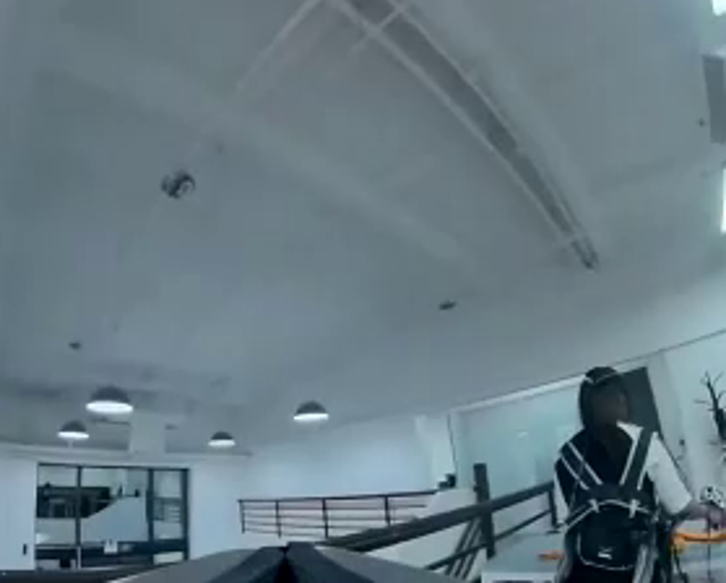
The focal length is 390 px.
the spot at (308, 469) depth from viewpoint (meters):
5.97
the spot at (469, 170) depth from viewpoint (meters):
3.38
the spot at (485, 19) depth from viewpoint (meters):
2.10
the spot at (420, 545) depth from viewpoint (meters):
3.79
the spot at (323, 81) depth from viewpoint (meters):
2.43
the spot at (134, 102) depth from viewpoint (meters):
2.21
